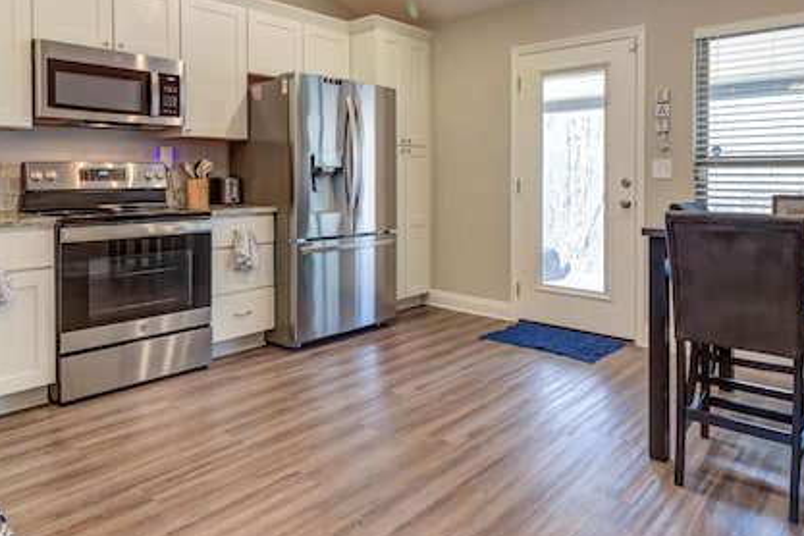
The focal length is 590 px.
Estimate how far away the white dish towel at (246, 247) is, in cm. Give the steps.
Edges: (243, 229), (246, 270)
Physical span ~ 25.3 cm
Span in pixels = sqrt((246 - 243)**2 + (270 - 229)**2) = 41 px
Depth = focal length * physical span / span in pixels = 590 * 25.3 / 41 = 364.1 cm
